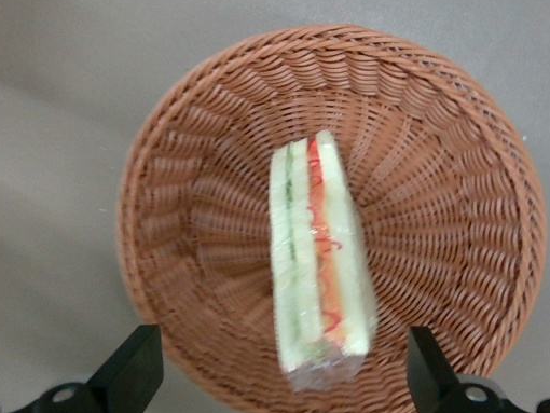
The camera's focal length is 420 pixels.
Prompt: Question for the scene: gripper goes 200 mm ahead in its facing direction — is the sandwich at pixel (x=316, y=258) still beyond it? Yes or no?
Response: No.

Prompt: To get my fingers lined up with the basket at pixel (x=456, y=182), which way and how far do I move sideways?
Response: The side-to-side move that centers the gripper on the basket at pixel (x=456, y=182) is 115 mm to the right.

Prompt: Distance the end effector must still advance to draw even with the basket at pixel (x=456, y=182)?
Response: Projected onto the approach axis, the distance from the fingertips to the basket at pixel (x=456, y=182) comes to 152 mm.

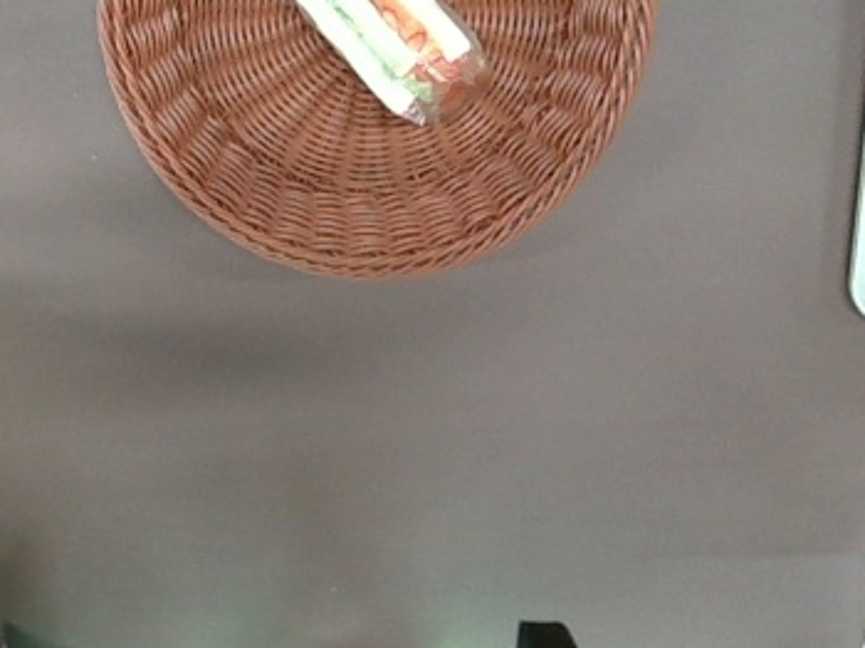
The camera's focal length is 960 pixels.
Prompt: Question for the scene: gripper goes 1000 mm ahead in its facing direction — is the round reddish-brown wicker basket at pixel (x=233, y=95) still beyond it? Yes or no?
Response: No.

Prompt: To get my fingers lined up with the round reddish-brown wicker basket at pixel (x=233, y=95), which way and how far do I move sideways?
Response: The side-to-side move that centers the gripper on the round reddish-brown wicker basket at pixel (x=233, y=95) is 32 mm to the left.

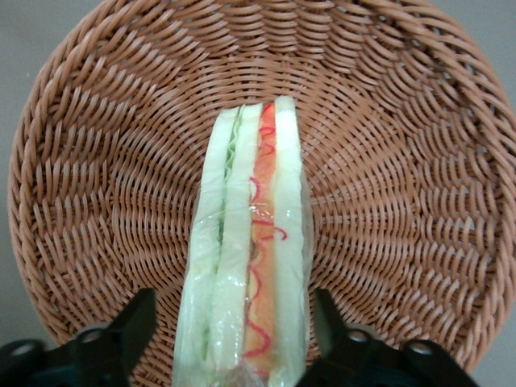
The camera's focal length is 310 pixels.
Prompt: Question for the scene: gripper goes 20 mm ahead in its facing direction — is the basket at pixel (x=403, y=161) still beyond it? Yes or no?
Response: Yes.

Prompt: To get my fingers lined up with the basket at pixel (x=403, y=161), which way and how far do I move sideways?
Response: The side-to-side move that centers the gripper on the basket at pixel (x=403, y=161) is 105 mm to the right.

